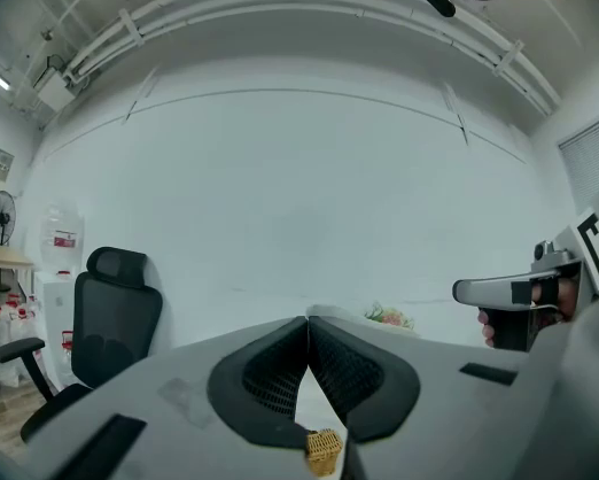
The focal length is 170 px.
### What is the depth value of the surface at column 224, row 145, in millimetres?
Roughly 761 millimetres.

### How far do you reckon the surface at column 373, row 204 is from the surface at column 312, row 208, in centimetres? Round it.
Roughly 27 centimetres.

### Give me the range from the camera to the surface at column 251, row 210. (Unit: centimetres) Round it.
Roughly 71 centimetres.

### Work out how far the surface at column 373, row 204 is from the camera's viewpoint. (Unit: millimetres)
Roughly 708 millimetres.

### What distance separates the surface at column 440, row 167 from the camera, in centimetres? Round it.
Roughly 73 centimetres.

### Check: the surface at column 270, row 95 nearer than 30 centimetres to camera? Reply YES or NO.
NO.

